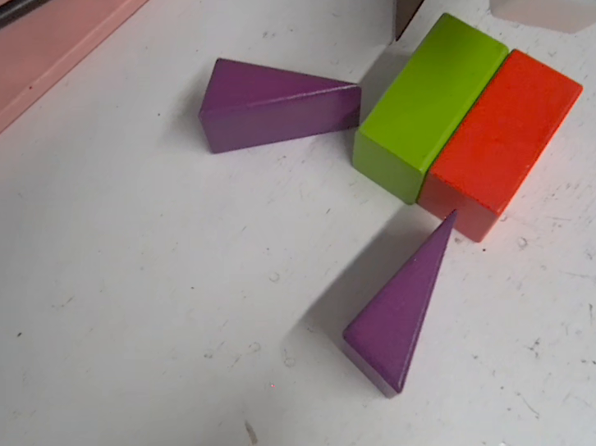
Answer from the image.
Operator: How wide is the green brick, for grasping purposes?
Robot: 29 millimetres
Operator: What's the camera's distance to the green brick?
Robot: 205 millimetres
